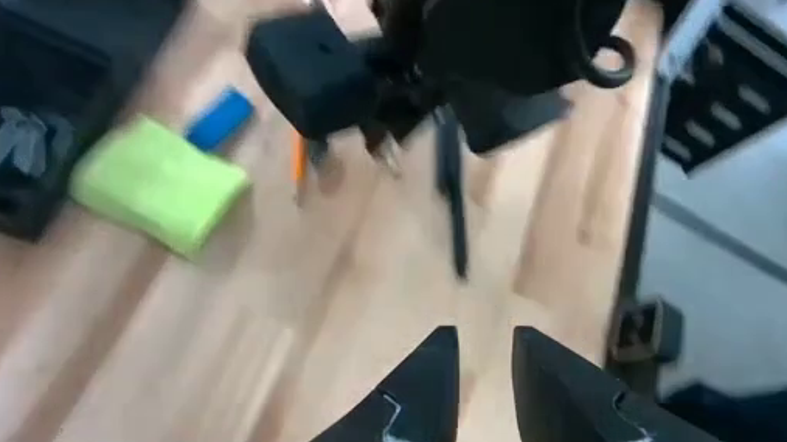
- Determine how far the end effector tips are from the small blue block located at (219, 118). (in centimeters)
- Distance is 30.4 cm.
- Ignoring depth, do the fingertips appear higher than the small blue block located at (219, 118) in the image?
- No.
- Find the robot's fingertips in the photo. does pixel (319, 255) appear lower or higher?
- In the photo, pixel (319, 255) appears higher than the robot's fingertips.
